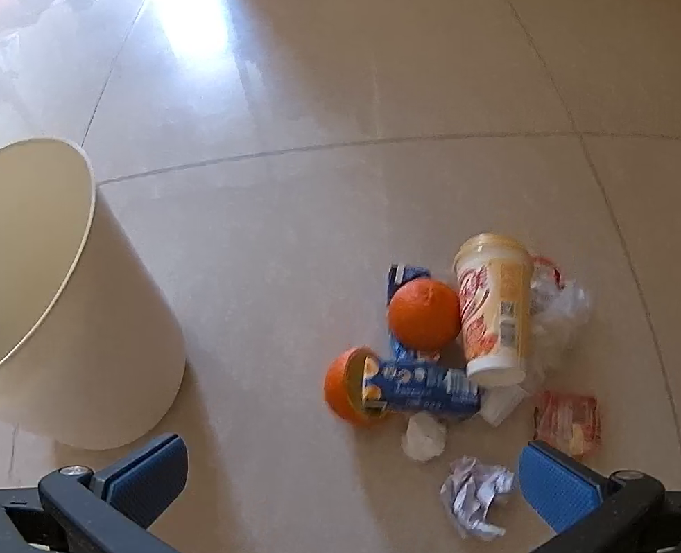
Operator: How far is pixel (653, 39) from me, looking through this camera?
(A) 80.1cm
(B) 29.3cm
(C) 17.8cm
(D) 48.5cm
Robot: (A) 80.1cm
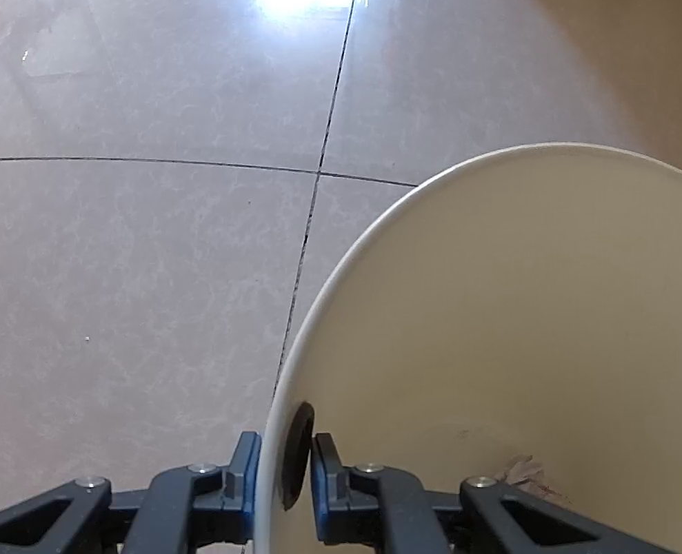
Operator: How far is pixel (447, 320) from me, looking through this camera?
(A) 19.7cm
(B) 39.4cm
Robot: (A) 19.7cm
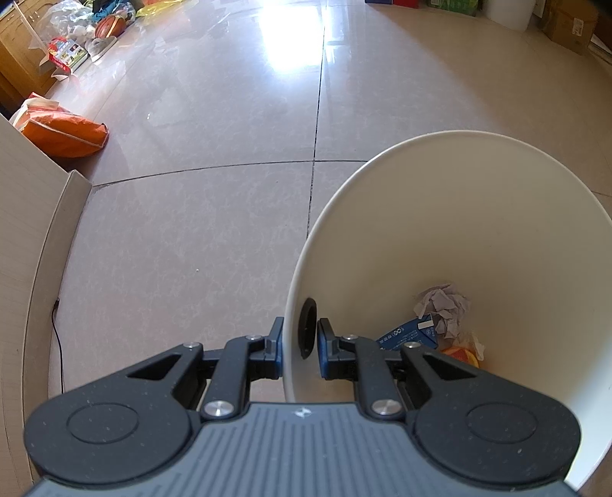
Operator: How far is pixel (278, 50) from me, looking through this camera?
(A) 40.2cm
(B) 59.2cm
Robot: (B) 59.2cm
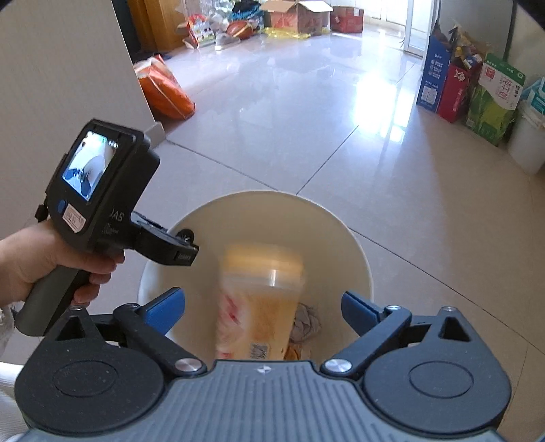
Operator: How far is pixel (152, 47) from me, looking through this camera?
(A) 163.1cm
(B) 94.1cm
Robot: (A) 163.1cm
